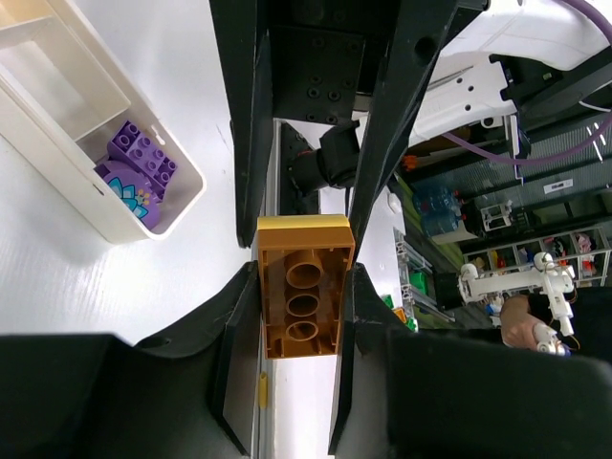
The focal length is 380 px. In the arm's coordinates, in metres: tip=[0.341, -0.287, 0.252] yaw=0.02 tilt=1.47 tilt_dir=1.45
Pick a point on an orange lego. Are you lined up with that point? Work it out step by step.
Orange lego: at (307, 251)
Where the gripper would land, going straight down: (37, 348)
Offset right in the picture ≈ -0.018 m (measured in the arm's xy plane; from this camera angle, the point appears right of the landing spot)
Offset up in the picture ≈ -0.003 m
Picture right, in the arm's axes = (cos(yaw), sin(yaw)) = (cos(0.02), sin(0.02)) = (1.000, 0.020)
Picture up, in the arm's axes = (-sin(yaw), cos(yaw)) = (-0.020, 1.000)
Move = offset right × picture right + offset up × picture up = -0.018 × (1.000, 0.020) + (-0.003) × (-0.020, 1.000) = (-0.018, -0.003) m
New position = tip + move = (0.341, -0.287) + (-0.018, -0.003) = (0.323, -0.290) m
Length of the move = √((-0.018)² + (-0.003)²) = 0.018 m
Lined up (within 0.02 m)? 0.018 < 0.02, so yes
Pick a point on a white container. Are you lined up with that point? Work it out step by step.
White container: at (69, 96)
Where the gripper would land, going straight down: (37, 348)
Offset right in the picture ≈ -0.048 m (measured in the arm's xy plane; from this camera angle, the point appears right of the landing spot)
Offset up in the picture ≈ 0.215 m
Picture right, in the arm's axes = (cos(yaw), sin(yaw)) = (cos(0.02), sin(0.02)) = (1.000, 0.020)
Picture up, in the arm's axes = (-sin(yaw), cos(yaw)) = (-0.020, 1.000)
Move = offset right × picture right + offset up × picture up = -0.048 × (1.000, 0.020) + 0.215 × (-0.020, 1.000) = (-0.052, 0.214) m
New position = tip + move = (0.341, -0.287) + (-0.052, 0.214) = (0.289, -0.073) m
Length of the move = √((-0.052)² + 0.214²) = 0.220 m
Lined up (within 0.02 m)? 0.220 ≥ 0.02, so no
